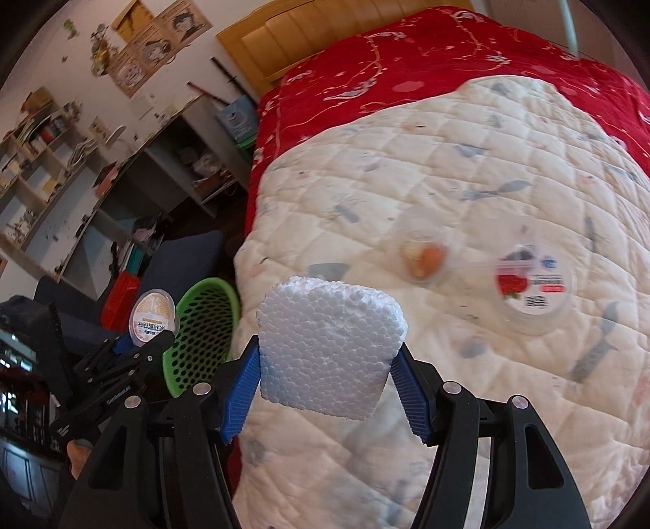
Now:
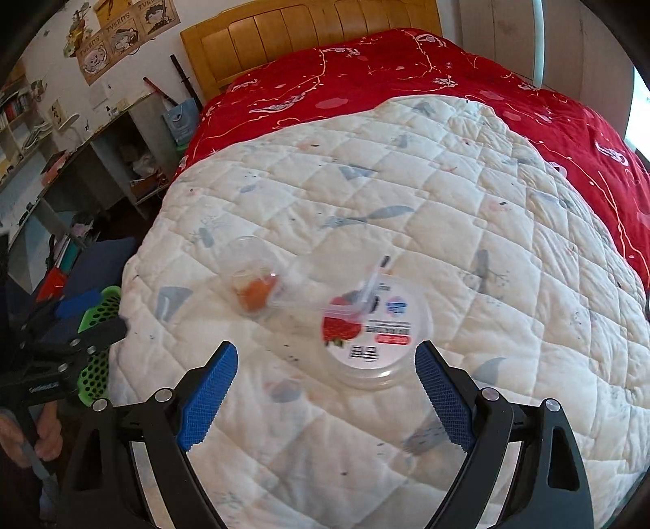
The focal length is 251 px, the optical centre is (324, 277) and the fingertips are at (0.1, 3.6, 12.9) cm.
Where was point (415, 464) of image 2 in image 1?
[579, 390]
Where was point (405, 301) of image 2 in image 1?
[552, 258]
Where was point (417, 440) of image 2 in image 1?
[578, 370]
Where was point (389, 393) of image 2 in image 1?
[553, 335]
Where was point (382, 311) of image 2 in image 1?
[539, 267]
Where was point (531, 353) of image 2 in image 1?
[632, 299]
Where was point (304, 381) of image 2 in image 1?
[486, 335]
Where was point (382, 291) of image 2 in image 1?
[534, 252]
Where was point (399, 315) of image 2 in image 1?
[552, 269]
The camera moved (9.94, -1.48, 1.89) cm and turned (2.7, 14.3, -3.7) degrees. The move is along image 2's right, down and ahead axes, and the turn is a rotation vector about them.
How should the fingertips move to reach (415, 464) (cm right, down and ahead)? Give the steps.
In image 1: (579, 390)
Lens distortion: too large to triangulate
Estimated depth ≈ 11.6 cm
Right of the camera ≈ 5.6 cm
Down from the camera ≈ 11.6 cm
Offset = (right, down, depth) - fingertips = (5.6, 11.6, 11.6) - (0.1, 3.6, 12.9) = (5.5, 8.0, -1.3) cm
Would the fingertips close on that exact spot? no
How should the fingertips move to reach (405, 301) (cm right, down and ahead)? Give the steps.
In image 1: (552, 258)
Lens distortion: too large to triangulate
Estimated depth ≈ 17.9 cm
Right of the camera ≈ 6.0 cm
Down from the camera ≈ 1.8 cm
Offset = (right, down, depth) - fingertips = (6.0, 1.8, 17.9) - (0.1, 3.6, 12.9) = (5.9, -1.8, 5.0) cm
Would the fingertips close on that exact spot? no
